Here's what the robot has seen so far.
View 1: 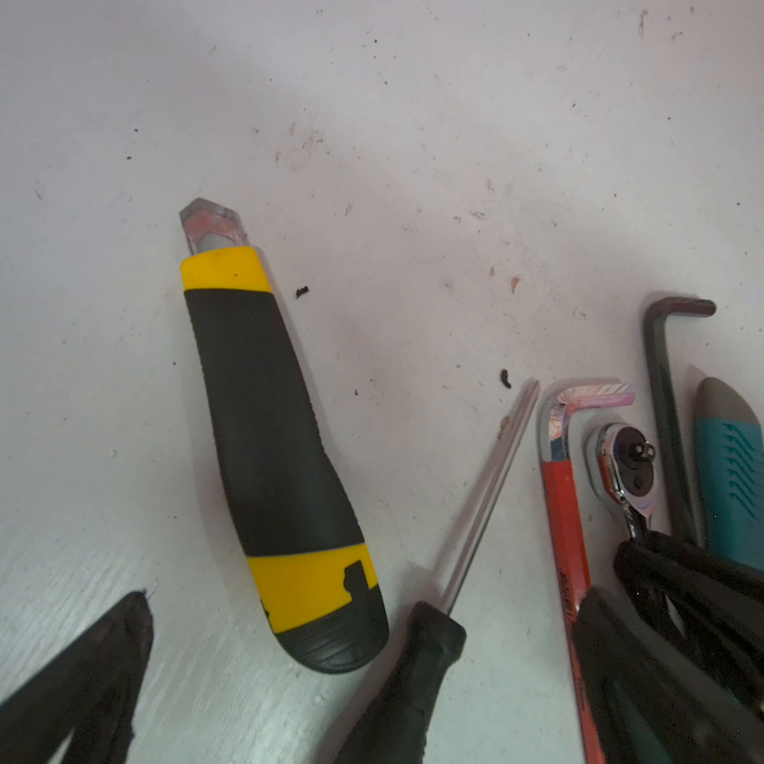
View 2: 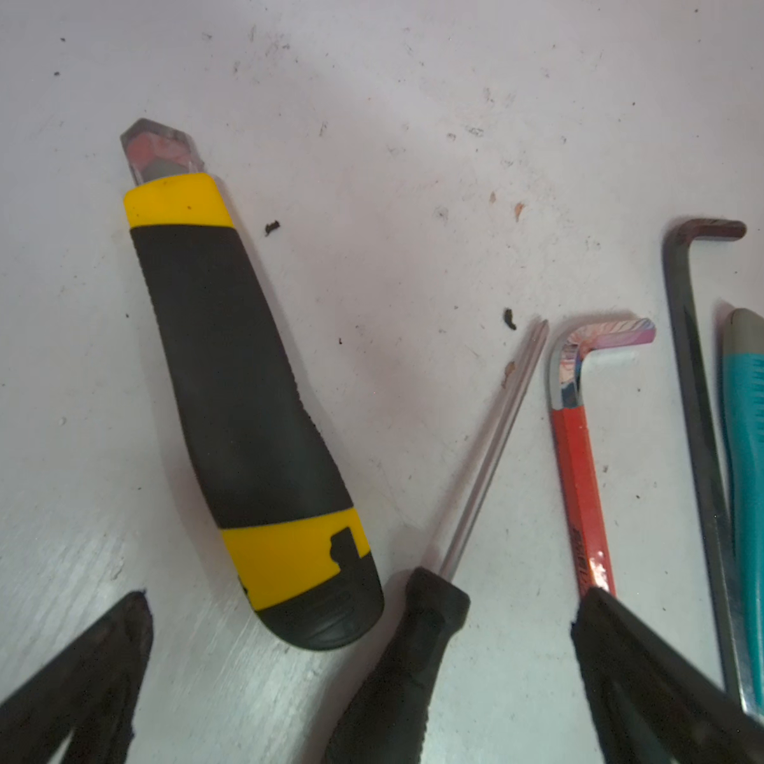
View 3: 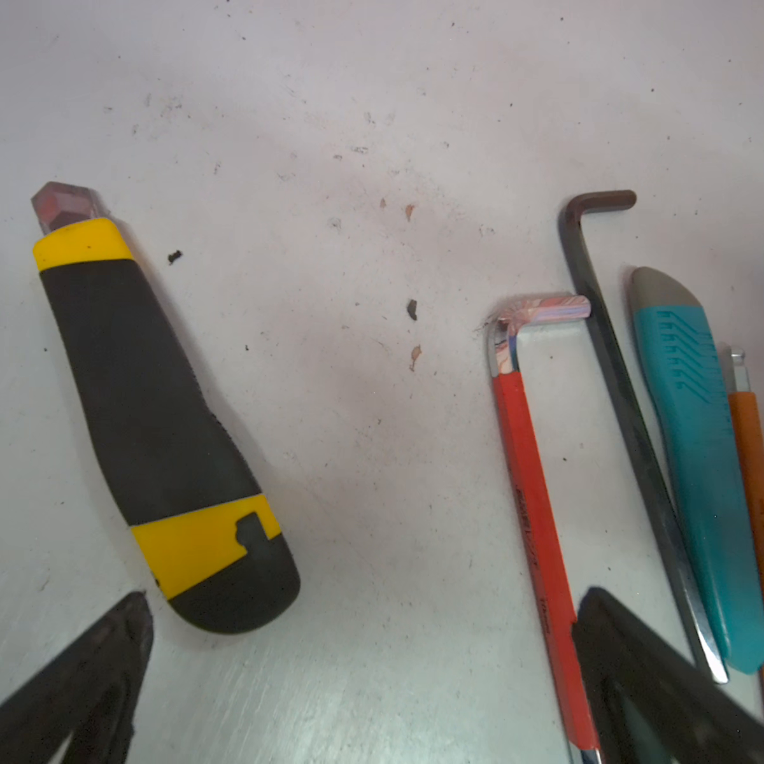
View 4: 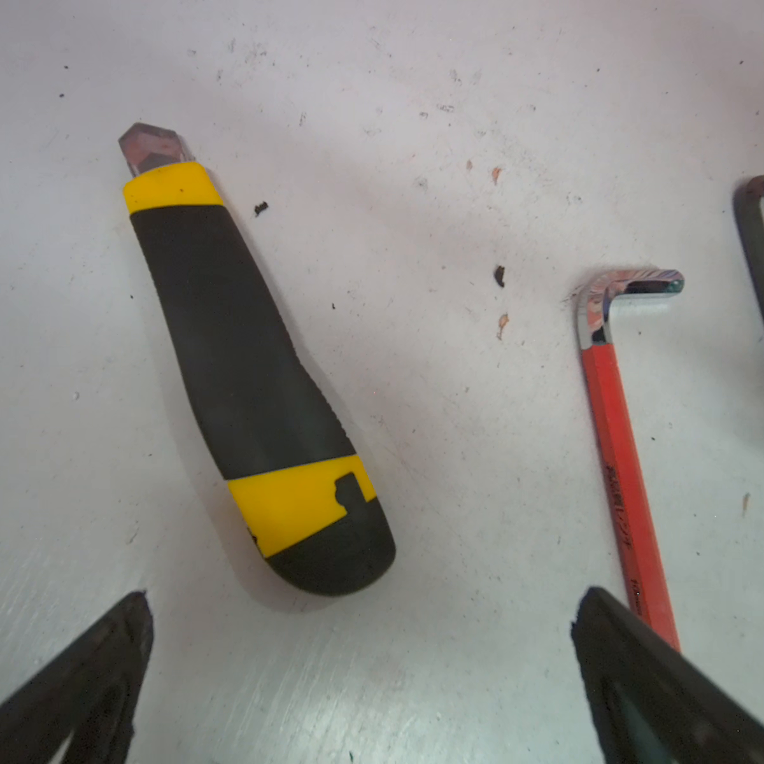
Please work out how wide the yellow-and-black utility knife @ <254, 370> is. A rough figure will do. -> My estimate is 35 mm.
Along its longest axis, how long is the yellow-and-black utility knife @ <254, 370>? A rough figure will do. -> I'd guess 161 mm.
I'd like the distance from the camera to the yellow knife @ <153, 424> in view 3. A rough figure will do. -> Its depth is about 135 mm.
